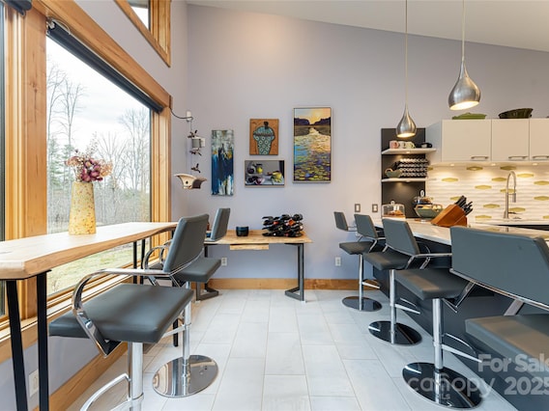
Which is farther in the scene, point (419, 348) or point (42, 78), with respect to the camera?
point (419, 348)

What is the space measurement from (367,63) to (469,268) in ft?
10.8

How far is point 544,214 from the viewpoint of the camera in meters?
3.53

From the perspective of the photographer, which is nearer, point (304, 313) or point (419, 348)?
point (419, 348)

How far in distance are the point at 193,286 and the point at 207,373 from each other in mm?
1454

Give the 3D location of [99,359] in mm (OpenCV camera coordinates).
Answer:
(-1215, 1064, 1745)

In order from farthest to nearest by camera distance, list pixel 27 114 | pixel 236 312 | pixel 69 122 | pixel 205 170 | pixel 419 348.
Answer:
pixel 205 170
pixel 236 312
pixel 419 348
pixel 69 122
pixel 27 114

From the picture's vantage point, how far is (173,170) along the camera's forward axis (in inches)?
120

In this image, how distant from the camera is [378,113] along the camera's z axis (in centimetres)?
354

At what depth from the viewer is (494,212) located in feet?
11.6

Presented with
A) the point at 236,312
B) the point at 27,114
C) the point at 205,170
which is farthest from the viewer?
the point at 205,170

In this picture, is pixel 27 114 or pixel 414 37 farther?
pixel 414 37

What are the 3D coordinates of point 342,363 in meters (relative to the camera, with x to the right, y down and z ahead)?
(0.50, 1.17, 1.92)

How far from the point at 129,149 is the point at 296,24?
2.78 m

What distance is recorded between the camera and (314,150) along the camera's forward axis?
11.4ft

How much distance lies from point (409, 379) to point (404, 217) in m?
2.06

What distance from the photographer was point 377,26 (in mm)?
3448

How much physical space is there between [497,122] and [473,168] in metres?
0.62

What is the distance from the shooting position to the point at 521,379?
1469 millimetres

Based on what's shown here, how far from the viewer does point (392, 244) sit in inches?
78.8

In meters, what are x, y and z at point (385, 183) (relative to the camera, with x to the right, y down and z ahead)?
(1.50, -0.30, 3.54)

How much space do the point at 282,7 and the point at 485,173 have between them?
137 inches

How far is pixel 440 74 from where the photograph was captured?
3542mm
